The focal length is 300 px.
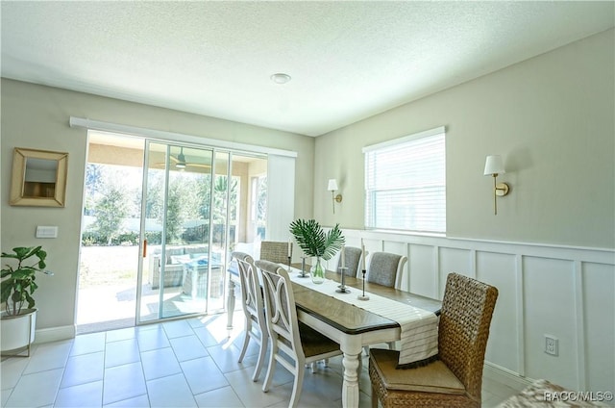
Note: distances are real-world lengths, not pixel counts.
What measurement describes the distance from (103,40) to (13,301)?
2.46 metres

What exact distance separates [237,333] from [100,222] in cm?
399

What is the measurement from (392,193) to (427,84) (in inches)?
51.0

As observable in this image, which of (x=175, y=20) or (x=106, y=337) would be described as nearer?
(x=175, y=20)

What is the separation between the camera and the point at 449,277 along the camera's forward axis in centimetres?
199

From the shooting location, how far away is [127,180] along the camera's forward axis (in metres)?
5.87

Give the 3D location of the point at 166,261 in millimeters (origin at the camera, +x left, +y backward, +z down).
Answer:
(1792, -3840, 728)

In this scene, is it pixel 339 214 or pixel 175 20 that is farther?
pixel 339 214

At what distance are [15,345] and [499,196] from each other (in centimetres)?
448

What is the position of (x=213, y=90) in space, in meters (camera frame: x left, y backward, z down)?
(1.03, -3.31, -1.24)

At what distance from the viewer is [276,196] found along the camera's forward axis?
4.75 meters

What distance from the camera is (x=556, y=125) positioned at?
233 centimetres

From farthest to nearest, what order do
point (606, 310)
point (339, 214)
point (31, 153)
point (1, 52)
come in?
point (339, 214) → point (31, 153) → point (1, 52) → point (606, 310)

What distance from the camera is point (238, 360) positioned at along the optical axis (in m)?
2.78

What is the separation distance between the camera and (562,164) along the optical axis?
2.29 meters

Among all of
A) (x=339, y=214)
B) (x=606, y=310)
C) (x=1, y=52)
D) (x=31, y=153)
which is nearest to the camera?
(x=606, y=310)

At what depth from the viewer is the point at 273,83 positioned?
10.2ft

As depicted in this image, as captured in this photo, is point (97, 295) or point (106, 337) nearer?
point (106, 337)

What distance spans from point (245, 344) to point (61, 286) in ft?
7.10

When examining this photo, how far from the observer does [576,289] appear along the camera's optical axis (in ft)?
7.14

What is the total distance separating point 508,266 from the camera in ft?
8.37

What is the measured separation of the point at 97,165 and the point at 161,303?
3.35 metres

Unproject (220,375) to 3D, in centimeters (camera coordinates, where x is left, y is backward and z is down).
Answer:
(73, -253, 144)
